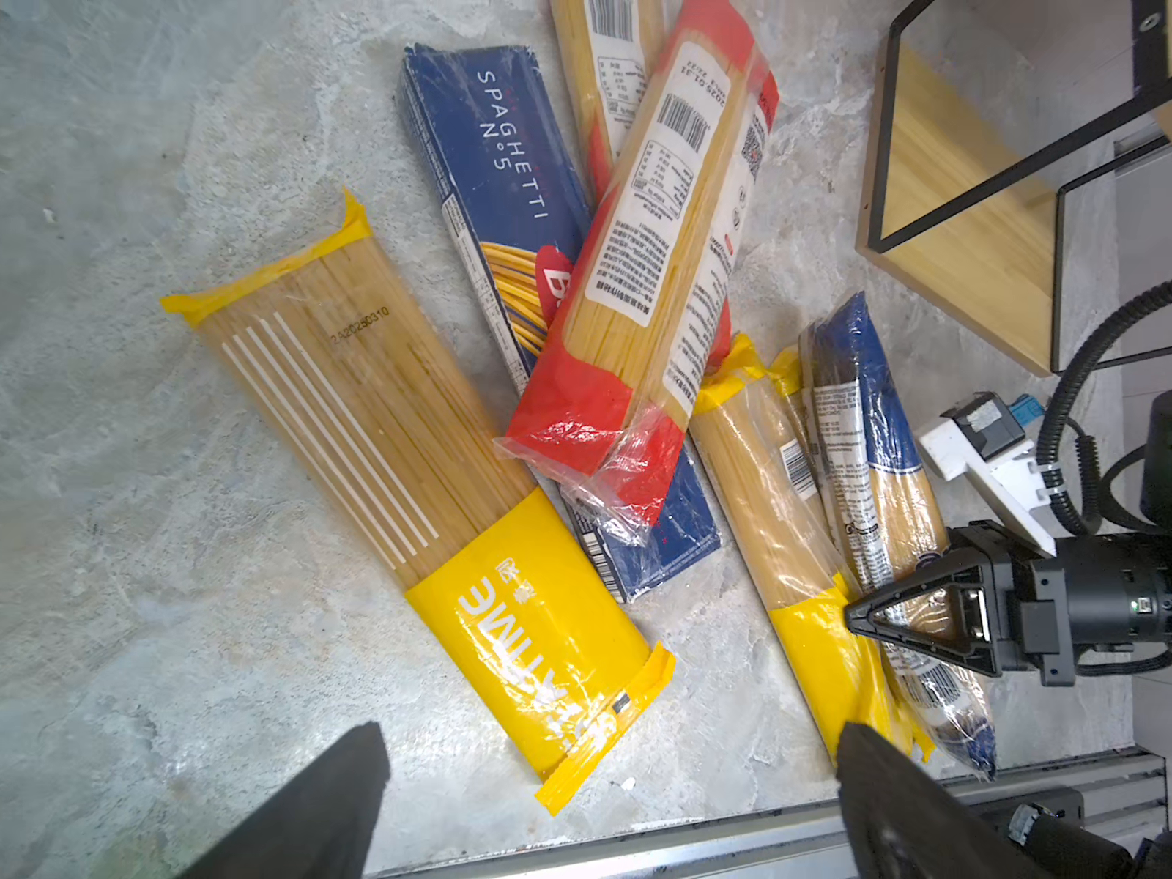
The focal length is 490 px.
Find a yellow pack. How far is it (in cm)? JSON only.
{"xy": [541, 631], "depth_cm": 23.2}
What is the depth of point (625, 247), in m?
0.238
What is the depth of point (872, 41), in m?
0.433
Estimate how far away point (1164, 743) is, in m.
0.564
